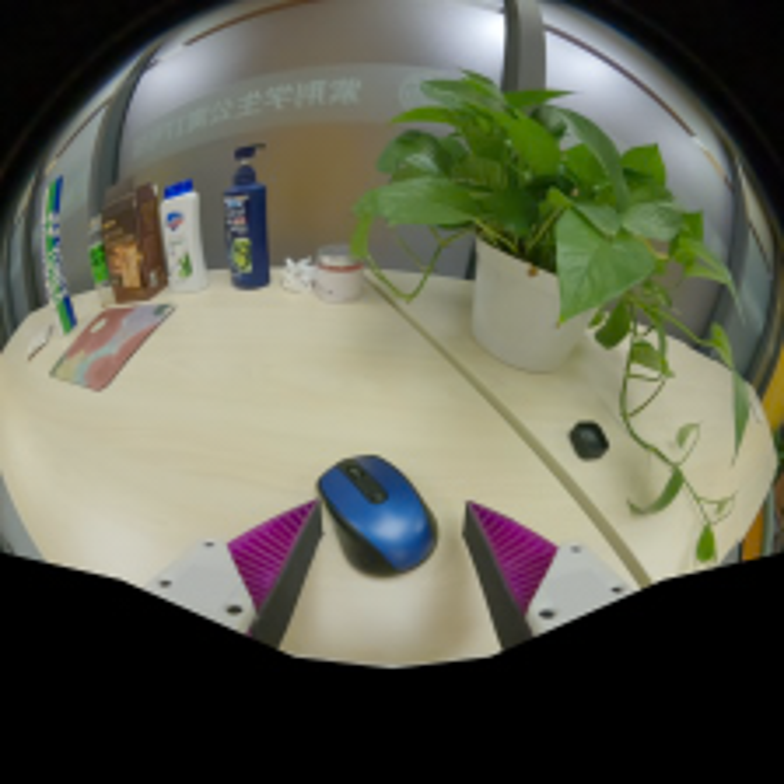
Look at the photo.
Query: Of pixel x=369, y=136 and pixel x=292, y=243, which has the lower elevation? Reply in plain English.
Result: Pixel x=292, y=243 is lower.
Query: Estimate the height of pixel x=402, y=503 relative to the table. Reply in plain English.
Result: Its height is 3.8 centimeters.
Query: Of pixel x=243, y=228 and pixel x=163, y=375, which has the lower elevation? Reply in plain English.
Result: Pixel x=163, y=375 is lower.
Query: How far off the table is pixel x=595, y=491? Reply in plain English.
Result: It's 0.0 centimeters up.
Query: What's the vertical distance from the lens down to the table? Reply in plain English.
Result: It's 20.9 centimeters up.
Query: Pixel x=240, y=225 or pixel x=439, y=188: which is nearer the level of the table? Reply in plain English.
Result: Pixel x=240, y=225 is lower.
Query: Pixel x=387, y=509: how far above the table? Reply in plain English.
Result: Its height is 3.8 centimeters.
